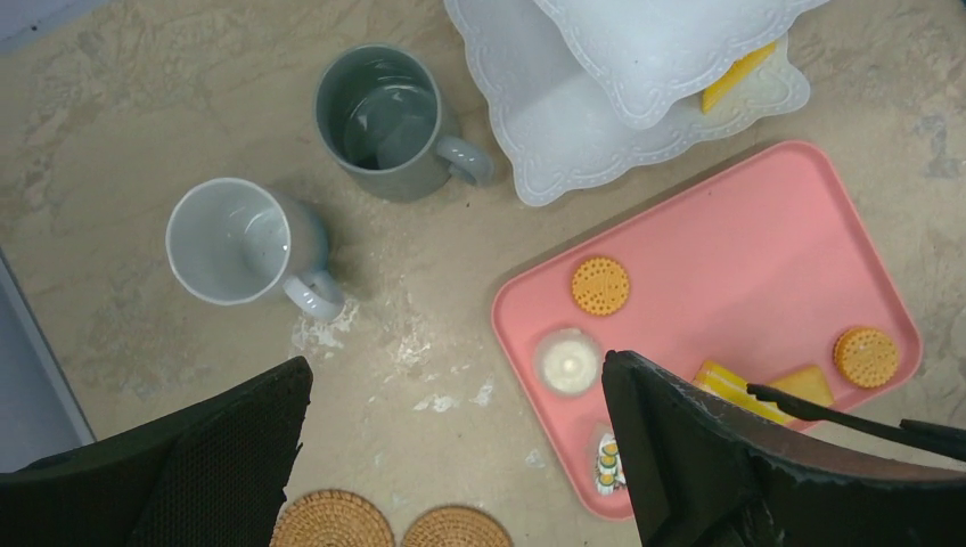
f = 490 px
(1) If you spun the picture half a turn, which of the grey mug near (x=387, y=124) or the white mug near (x=246, y=244) would sit lower in the frame?
Solution: the grey mug
(2) A person stands in front of the camera, facing it. Which of their hands, right or left, is farther from the pink rectangular tray near (x=750, y=259)?
Solution: right
(3) To come at the grey mug near (x=387, y=124) from its side facing away from the gripper, should you approach it from its right or left, in the camera's view?
Solution: left
(4) As a diptych made by cutting this image in two, which panel shows the white mug near (x=246, y=244), left or right?
Solution: left
